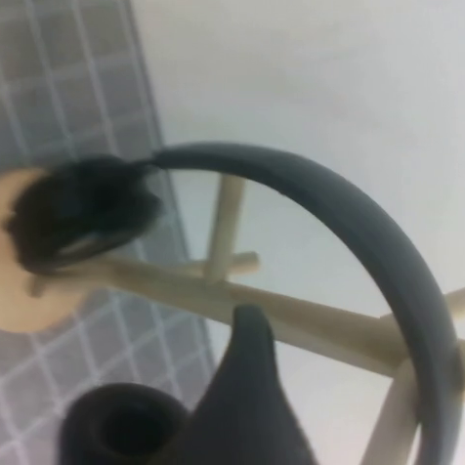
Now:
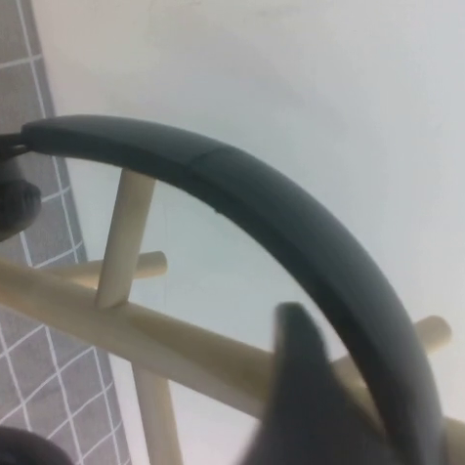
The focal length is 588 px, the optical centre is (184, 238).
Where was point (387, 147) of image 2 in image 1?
[404, 161]
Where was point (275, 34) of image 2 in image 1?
[298, 72]
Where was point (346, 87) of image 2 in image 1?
[363, 112]
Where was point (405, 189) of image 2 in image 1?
[425, 196]
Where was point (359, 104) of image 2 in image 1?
[375, 125]
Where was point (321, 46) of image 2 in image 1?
[339, 79]
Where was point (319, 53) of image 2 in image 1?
[337, 85]
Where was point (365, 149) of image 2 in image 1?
[385, 165]
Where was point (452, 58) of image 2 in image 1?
[453, 80]
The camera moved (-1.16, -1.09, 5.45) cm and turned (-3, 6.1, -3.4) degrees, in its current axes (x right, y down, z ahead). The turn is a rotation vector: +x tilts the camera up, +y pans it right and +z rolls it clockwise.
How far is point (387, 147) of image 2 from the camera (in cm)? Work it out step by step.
Same point in image 1: (404, 161)
Lens distortion: small
With the camera's turn undone = (404, 161) rotated by (3, -6.1, 3.4) degrees = (341, 144)
Shift in x = 341 - 387 = -46 px
Pixels from centre = 341 - 184 = 157 px
Depth = (focal length * move right - pixels from centre * move ahead) / shift = (588 * (-1.16) - 157 * 5.45) / (-46) = (-682.08 - 855.65) / (-46) = -1537.73 / (-46) = 33.4 cm
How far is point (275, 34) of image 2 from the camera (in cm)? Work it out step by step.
Same point in image 1: (298, 72)
Lens distortion: small
With the camera's turn undone = (298, 72) rotated by (3, -6.1, 3.4) degrees = (246, 46)
Shift in x = 246 - 275 = -29 px
Pixels from centre = 246 - 184 = 62 px
Depth = (focal length * move right - pixels from centre * move ahead) / shift = (588 * (-1.16) - 62 * 5.45) / (-29) = (-682.08 - 337.9) / (-29) = -1019.98 / (-29) = 35.2 cm
